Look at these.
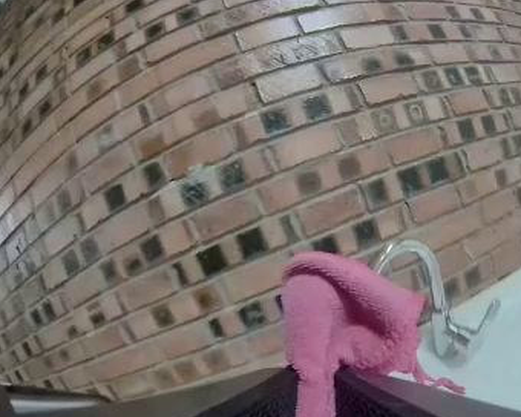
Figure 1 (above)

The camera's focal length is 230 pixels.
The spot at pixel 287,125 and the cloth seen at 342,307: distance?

35.3 centimetres.

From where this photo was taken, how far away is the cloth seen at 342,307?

9.4 centimetres.

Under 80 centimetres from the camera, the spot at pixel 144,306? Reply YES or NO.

YES.

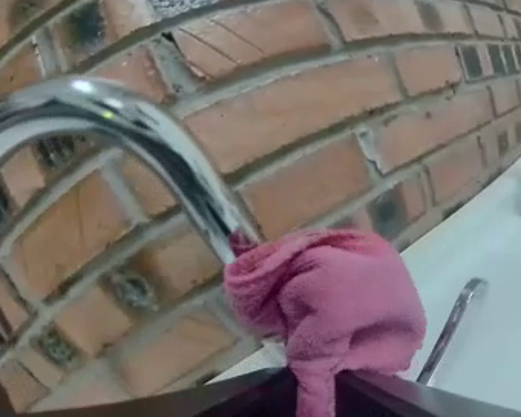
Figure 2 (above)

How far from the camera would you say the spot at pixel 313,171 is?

18.0 centimetres.

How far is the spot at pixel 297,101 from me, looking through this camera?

17.1 centimetres.

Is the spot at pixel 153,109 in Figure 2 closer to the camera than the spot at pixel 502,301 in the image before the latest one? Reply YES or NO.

YES.

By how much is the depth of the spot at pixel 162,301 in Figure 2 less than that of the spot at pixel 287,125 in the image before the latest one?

22.8 centimetres.

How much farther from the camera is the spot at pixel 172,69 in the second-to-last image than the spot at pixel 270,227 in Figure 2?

24.6 centimetres.

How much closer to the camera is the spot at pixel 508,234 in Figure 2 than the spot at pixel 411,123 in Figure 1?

18.6 centimetres.

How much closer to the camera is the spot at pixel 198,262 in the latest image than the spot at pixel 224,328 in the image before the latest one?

22.4 centimetres.

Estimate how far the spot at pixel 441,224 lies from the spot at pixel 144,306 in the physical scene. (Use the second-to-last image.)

59.2 centimetres.

